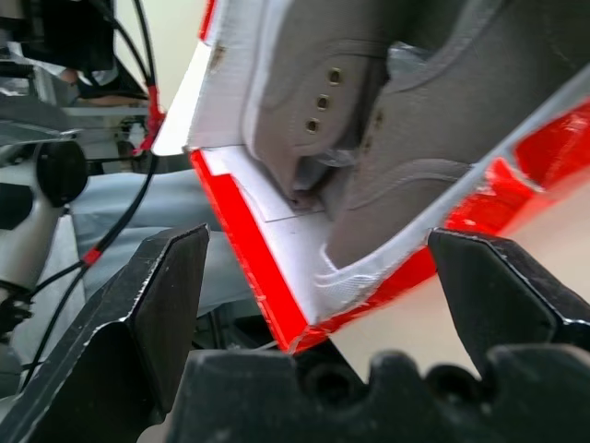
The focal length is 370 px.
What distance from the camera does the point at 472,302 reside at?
8.1 cm

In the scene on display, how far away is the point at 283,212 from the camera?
0.234 meters

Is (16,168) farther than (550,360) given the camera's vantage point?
Yes

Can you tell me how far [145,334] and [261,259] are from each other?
0.491 ft

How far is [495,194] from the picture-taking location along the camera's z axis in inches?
3.96

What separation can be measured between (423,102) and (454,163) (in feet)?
0.078

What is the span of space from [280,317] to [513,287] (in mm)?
136

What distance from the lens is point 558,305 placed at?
60mm

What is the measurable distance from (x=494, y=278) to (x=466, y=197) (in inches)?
1.59

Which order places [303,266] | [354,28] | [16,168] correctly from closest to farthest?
[354,28] → [303,266] → [16,168]

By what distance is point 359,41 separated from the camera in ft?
0.517

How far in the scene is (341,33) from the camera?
6.19 inches

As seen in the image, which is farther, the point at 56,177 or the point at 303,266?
the point at 56,177

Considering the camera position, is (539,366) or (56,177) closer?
(539,366)

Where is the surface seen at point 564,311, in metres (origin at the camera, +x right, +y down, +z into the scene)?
(0.045, 0.015, 0.059)

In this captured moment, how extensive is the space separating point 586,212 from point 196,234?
0.130 m

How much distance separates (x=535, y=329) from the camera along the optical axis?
2.48 inches

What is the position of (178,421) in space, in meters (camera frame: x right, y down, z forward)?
(-0.014, 0.025, 0.045)

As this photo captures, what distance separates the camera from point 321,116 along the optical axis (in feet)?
0.573

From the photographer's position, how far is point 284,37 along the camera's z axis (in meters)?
0.166

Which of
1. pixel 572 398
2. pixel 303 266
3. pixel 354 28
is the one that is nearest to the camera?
pixel 572 398

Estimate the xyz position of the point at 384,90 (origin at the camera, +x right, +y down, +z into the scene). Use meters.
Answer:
(0.037, -0.051, 0.142)
